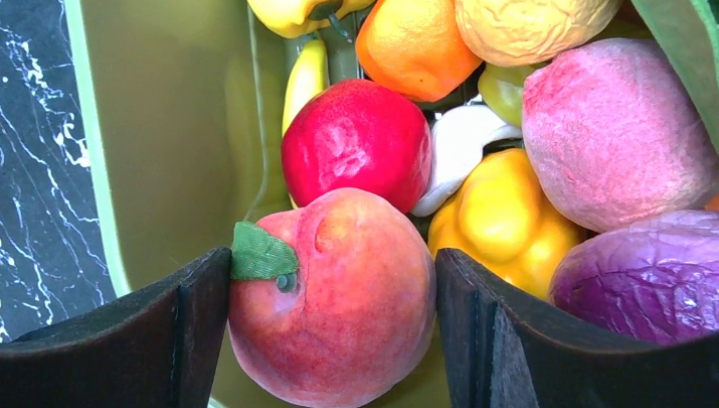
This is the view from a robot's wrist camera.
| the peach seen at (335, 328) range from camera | 11.8 cm |
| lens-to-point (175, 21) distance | 19.0 cm |
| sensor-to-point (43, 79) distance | 36.1 cm |
